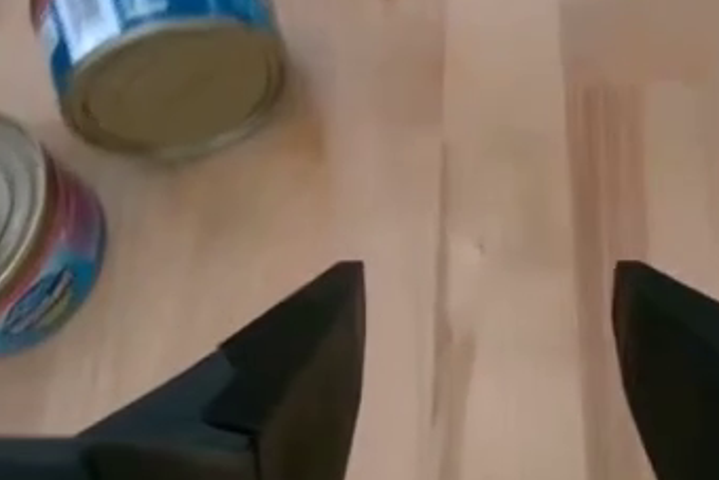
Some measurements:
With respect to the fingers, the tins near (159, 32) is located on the left.
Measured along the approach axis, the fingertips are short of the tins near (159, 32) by 11.7cm.
